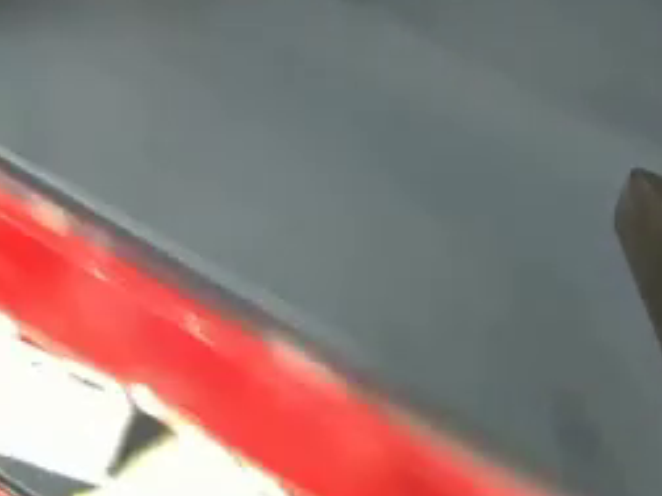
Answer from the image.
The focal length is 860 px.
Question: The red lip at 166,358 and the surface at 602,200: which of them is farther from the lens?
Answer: the surface at 602,200

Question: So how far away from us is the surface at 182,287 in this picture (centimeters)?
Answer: 23.2 centimeters

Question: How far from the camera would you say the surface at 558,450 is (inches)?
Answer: 9.0 inches

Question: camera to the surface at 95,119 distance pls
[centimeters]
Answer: 25.6 centimeters

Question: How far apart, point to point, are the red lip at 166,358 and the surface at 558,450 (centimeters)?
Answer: 10.5 centimeters

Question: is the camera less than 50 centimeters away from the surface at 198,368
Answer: yes

